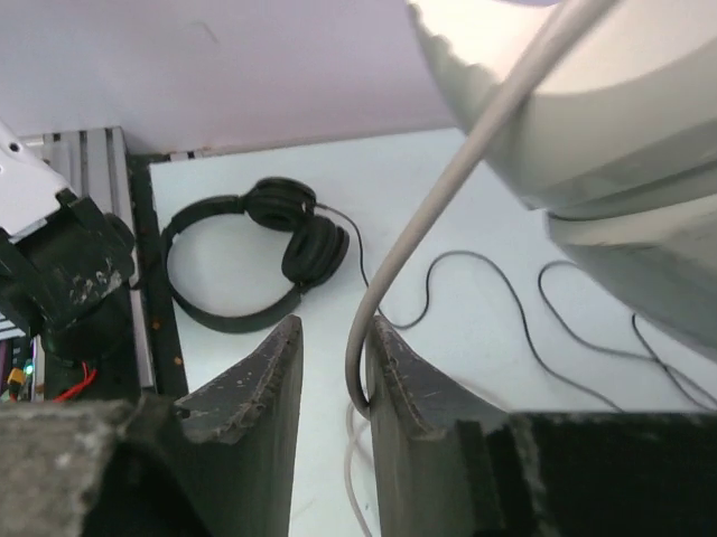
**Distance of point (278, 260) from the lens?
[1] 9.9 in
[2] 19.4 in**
[2]

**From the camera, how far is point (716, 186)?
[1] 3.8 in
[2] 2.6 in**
[2]

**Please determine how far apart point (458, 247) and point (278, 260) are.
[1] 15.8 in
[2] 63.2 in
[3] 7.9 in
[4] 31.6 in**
[3]

